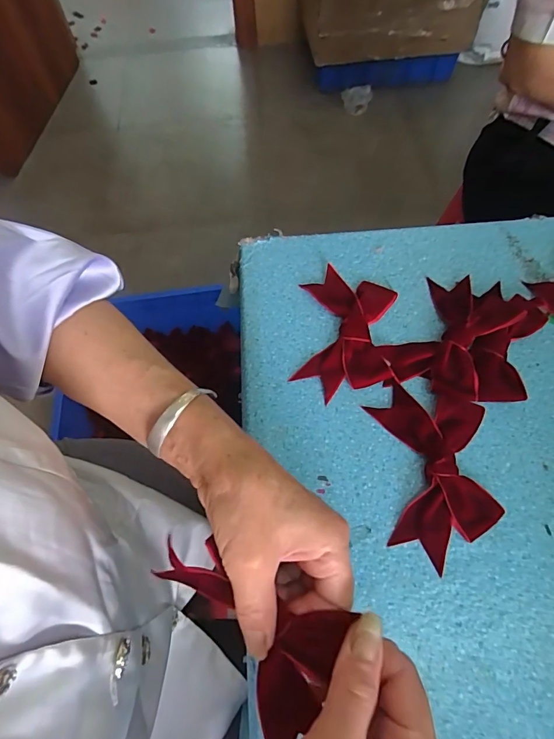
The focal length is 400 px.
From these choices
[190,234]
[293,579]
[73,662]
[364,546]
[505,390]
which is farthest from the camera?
[190,234]

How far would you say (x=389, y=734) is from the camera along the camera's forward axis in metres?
0.191

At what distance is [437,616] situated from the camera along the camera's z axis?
291 mm

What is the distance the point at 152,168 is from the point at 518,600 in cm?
191.5

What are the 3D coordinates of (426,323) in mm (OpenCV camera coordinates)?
(150, -46, 403)

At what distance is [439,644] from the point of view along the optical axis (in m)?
0.284

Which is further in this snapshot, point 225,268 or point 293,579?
point 225,268

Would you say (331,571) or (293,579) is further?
(293,579)

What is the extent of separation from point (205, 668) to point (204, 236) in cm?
139.7

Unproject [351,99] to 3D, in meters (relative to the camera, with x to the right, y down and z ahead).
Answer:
(0.317, -1.150, 1.719)

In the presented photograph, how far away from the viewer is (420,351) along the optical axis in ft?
1.259

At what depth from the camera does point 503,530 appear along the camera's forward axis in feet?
1.034

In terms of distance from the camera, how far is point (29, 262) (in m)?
0.283

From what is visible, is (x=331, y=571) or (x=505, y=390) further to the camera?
(x=505, y=390)

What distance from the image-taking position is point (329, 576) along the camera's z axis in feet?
0.752

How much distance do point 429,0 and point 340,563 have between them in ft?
6.484

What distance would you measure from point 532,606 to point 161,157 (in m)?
1.926

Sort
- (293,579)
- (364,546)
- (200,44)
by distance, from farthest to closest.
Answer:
(200,44), (364,546), (293,579)

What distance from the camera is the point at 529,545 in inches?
12.19

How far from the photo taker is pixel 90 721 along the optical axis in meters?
0.197

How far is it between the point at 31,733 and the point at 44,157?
2.149 m

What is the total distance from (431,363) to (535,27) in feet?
1.488

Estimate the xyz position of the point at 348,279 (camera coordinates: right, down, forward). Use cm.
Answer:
(7.6, -9.6, 42.8)
